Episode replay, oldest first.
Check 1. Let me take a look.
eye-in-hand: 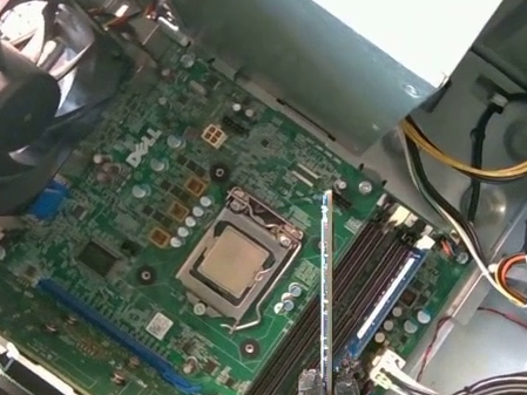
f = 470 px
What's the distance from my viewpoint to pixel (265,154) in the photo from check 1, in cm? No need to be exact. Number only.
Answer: 28
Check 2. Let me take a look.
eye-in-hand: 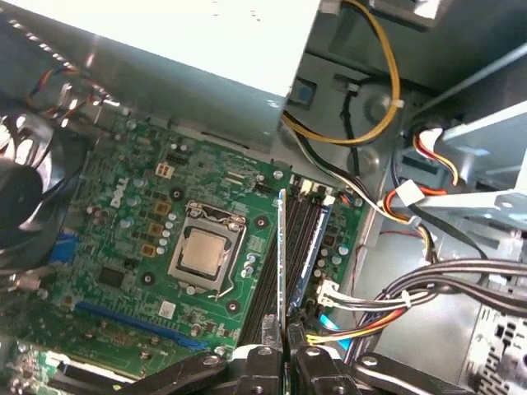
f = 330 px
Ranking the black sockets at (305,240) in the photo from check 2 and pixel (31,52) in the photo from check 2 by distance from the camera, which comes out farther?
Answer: black sockets at (305,240) in the photo from check 2
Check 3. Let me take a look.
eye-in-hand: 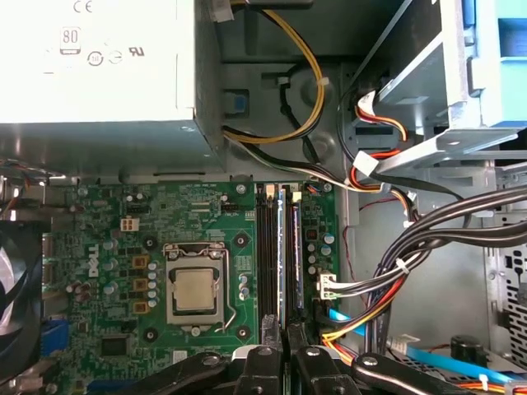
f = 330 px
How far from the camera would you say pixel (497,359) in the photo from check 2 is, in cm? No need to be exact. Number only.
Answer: 28
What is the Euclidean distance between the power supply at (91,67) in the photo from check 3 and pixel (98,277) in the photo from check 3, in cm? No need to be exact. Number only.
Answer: 19
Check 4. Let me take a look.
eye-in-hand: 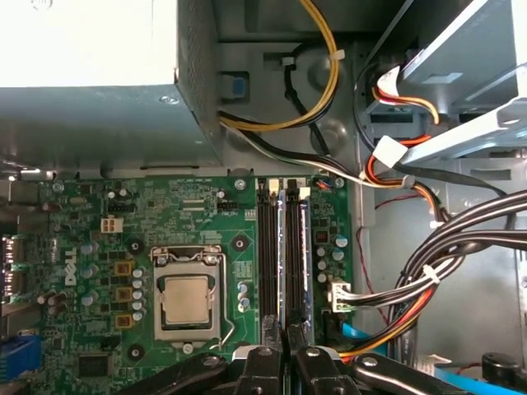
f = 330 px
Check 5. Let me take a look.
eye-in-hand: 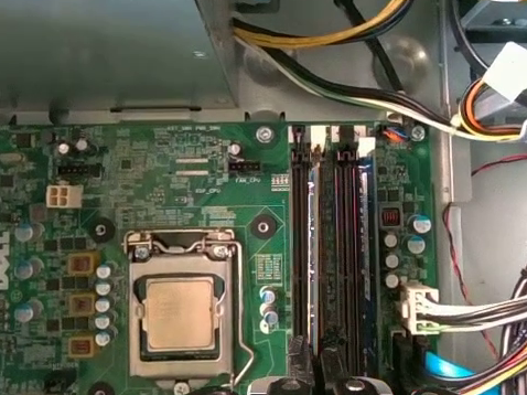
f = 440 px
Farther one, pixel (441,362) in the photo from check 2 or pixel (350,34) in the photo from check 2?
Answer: pixel (441,362) in the photo from check 2
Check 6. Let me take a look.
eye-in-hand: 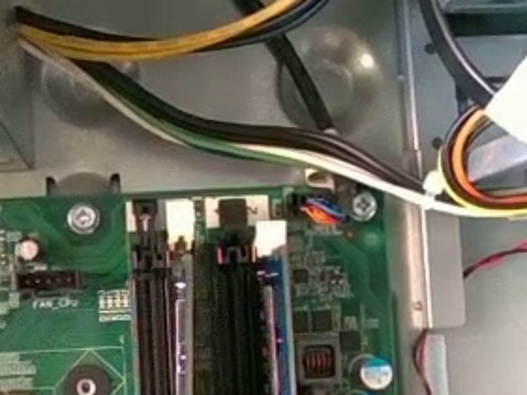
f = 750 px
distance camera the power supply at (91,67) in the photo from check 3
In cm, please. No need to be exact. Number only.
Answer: 13
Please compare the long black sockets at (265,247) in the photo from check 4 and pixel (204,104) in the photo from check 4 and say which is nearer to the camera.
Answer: pixel (204,104) in the photo from check 4
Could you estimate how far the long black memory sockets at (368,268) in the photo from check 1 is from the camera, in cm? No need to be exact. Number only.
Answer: 27
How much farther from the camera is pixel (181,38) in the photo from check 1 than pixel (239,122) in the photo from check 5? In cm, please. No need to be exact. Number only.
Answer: 8
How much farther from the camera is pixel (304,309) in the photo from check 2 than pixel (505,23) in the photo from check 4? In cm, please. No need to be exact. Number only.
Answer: 12
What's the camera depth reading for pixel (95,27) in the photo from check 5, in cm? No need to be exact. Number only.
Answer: 12
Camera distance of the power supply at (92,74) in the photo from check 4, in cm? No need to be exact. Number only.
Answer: 10
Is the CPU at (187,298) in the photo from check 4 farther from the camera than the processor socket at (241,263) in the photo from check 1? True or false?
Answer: false
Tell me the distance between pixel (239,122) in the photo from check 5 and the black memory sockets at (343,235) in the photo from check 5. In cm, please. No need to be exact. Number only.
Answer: 7
